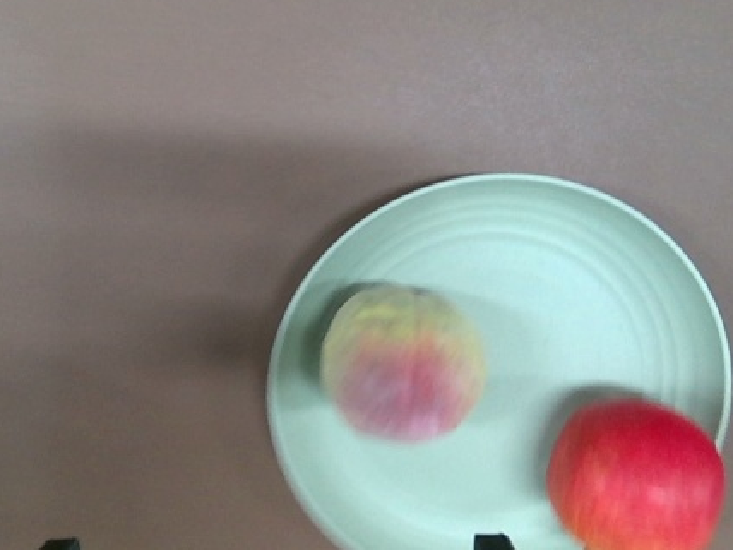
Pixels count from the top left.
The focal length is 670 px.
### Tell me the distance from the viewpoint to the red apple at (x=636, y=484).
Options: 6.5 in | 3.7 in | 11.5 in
11.5 in

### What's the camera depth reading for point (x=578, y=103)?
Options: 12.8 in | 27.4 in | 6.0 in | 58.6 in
12.8 in

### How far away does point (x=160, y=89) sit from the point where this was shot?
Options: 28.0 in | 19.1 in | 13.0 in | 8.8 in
13.0 in

